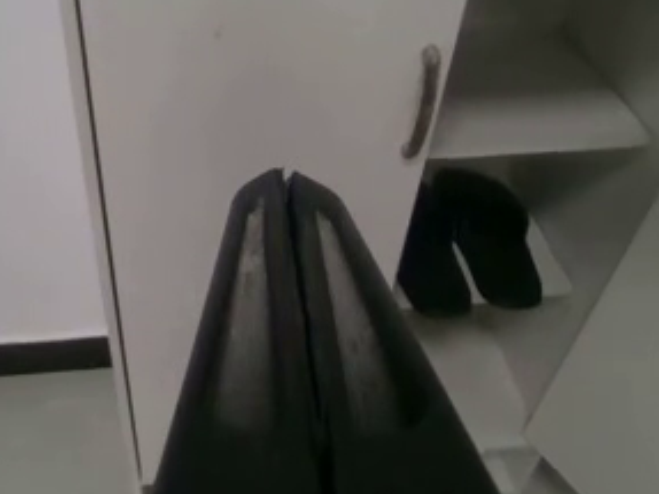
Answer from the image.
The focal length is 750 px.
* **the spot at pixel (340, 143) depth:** 0.515 meters
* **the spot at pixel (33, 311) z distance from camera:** 0.953 meters
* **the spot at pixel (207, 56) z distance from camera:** 0.435 meters
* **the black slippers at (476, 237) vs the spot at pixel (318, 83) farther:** The black slippers at (476, 237)
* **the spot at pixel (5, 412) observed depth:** 0.989 meters
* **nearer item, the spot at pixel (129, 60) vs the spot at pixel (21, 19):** The spot at pixel (129, 60)
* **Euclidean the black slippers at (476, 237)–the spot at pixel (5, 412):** 0.658 meters
